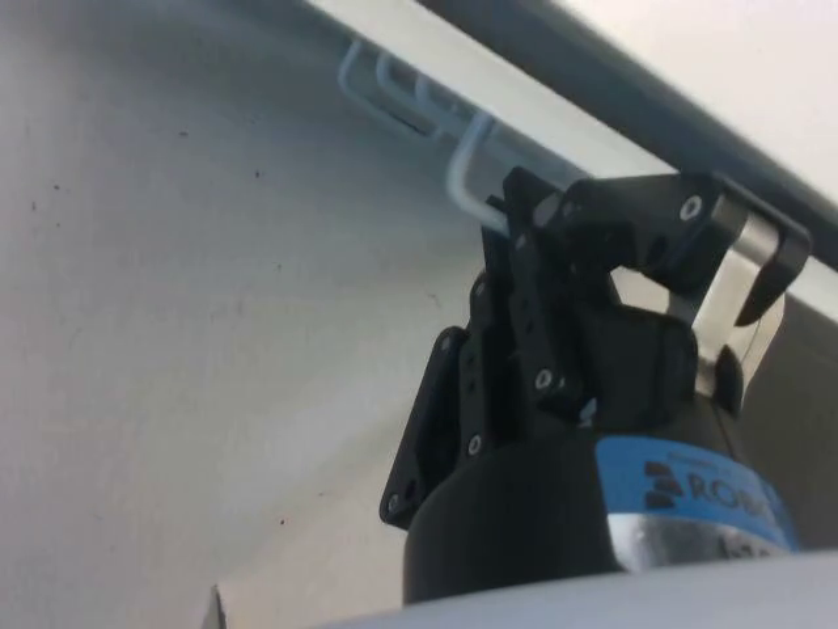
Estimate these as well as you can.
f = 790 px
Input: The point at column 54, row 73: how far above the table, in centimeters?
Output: 0.0 centimetres.
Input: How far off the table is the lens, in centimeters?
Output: 49.6 centimetres.
